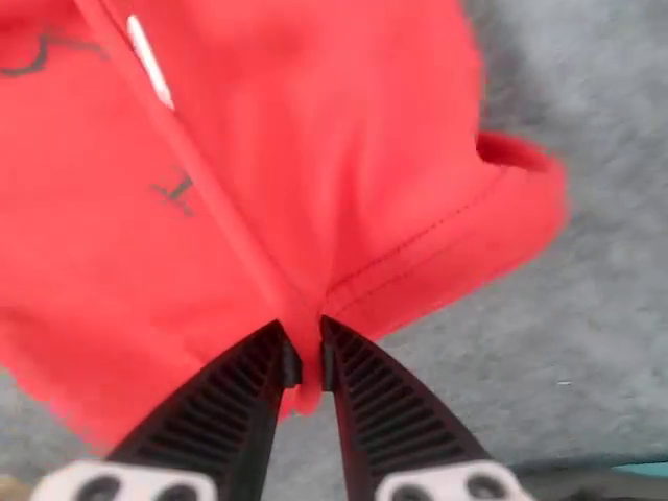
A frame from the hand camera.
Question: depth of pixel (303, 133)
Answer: From where the picture was taken, pixel (303, 133) is about 154 mm away.

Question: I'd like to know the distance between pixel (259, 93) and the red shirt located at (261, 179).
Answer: From pixel (259, 93) to the red shirt located at (261, 179) it is 27 mm.

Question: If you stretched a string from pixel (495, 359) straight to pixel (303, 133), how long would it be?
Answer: Pixel (303, 133) lies at a distance from pixel (495, 359) of about 119 mm.

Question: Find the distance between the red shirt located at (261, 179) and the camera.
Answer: The camera sees the red shirt located at (261, 179) at a depth of 156 mm.

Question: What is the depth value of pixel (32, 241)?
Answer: The distance between the lens and pixel (32, 241) is 163 mm.

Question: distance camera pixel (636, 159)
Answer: The depth of pixel (636, 159) is 164 mm.

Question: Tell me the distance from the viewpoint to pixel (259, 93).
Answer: The image puts pixel (259, 93) at a depth of 149 mm.

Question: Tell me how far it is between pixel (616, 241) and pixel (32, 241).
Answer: The actual distance between pixel (616, 241) and pixel (32, 241) is close to 209 mm.

